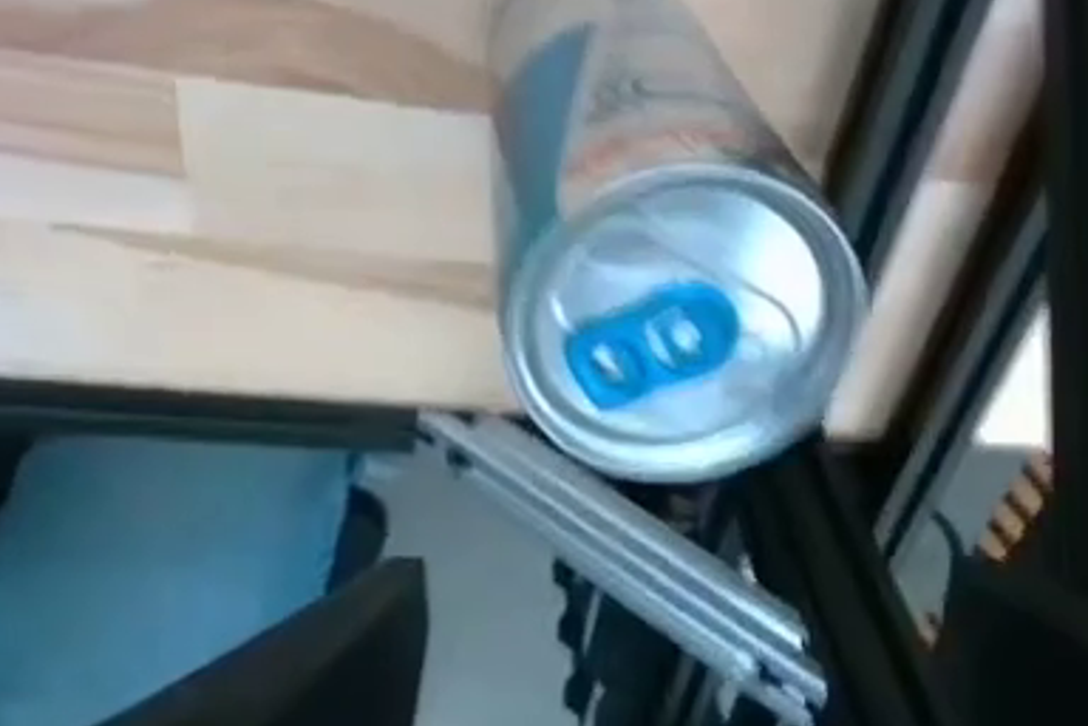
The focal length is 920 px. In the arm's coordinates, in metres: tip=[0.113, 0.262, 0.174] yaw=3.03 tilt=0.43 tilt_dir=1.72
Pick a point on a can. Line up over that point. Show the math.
Can: at (684, 296)
Going straight down, the gripper lands at: (658, 391)
Error right in the image: about 0.003 m
Error up in the image: about 0.015 m
Image right, in the arm's axes = (cos(yaw), sin(yaw)) = (cos(3.03), sin(3.03)) = (-0.994, 0.111)
Image up, in the arm's axes = (-sin(yaw), cos(yaw)) = (-0.111, -0.994)
Move = error right * image right + error up * image up = 0.003 * (-0.994, 0.111) + 0.015 * (-0.111, -0.994) = (-0.005, -0.015) m
New position = tip + move = (0.113, 0.262) + (-0.005, -0.015) = (0.108, 0.247) m
Length of the move = sqrt((-0.005)^2 + (-0.015)^2) = 0.016 m
Lined up before moving (within 0.02 m)? 0.016 < 0.02, so yes
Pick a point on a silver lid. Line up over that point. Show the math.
Silver lid: at (709, 231)
Going straight down, the gripper lands at: (658, 391)
Error right in the image: about 0.007 m
Error up in the image: about 0.024 m
Image right, in the arm's axes = (cos(yaw), sin(yaw)) = (cos(3.03), sin(3.03)) = (-0.994, 0.111)
Image up, in the arm's axes = (-sin(yaw), cos(yaw)) = (-0.111, -0.994)
Move = error right * image right + error up * image up = 0.007 * (-0.994, 0.111) + 0.024 * (-0.111, -0.994) = (-0.010, -0.023) m
New position = tip + move = (0.113, 0.262) + (-0.010, -0.023) = (0.103, 0.239) m
Length of the move = sqrt((-0.010)^2 + (-0.023)^2) = 0.025 m
Lined up before moving (within 0.02 m)? 0.025 >= 0.02, so no
